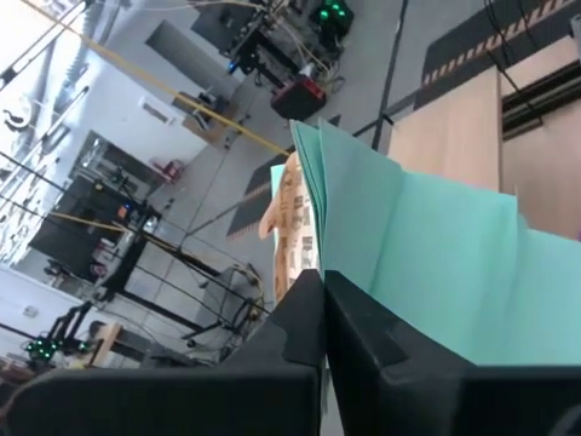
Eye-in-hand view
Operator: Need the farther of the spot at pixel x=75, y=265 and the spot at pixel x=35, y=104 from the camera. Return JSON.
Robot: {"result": "spot at pixel x=35, y=104"}
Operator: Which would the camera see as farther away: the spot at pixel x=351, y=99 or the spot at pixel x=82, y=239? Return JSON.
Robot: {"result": "spot at pixel x=351, y=99"}
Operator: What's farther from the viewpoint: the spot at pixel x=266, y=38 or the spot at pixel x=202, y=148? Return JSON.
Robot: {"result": "spot at pixel x=202, y=148"}
